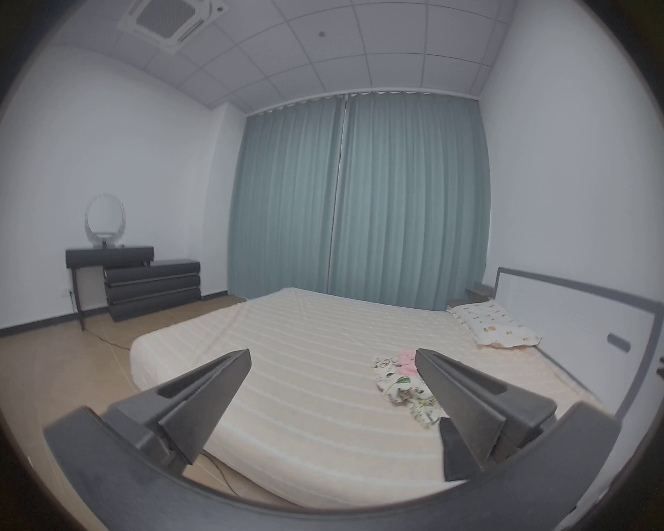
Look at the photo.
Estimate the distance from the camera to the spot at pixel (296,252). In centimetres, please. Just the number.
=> 215
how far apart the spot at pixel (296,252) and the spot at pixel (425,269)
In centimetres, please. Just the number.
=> 147
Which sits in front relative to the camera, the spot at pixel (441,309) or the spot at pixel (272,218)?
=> spot at pixel (441,309)
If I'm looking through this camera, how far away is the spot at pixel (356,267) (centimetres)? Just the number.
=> 195
